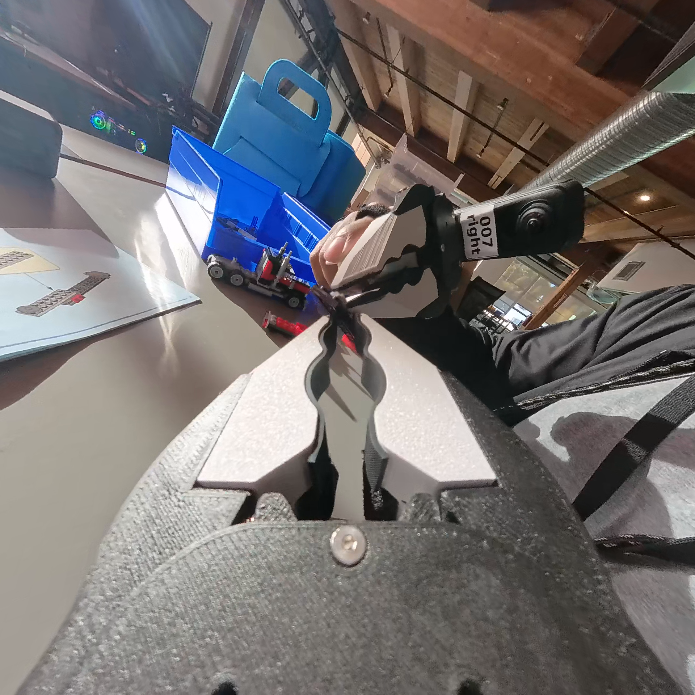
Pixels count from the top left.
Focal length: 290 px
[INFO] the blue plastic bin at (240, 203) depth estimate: 609mm.
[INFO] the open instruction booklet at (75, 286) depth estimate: 220mm.
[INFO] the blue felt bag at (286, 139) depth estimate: 689mm.
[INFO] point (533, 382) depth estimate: 389mm.
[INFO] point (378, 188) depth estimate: 1806mm.
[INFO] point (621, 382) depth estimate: 271mm.
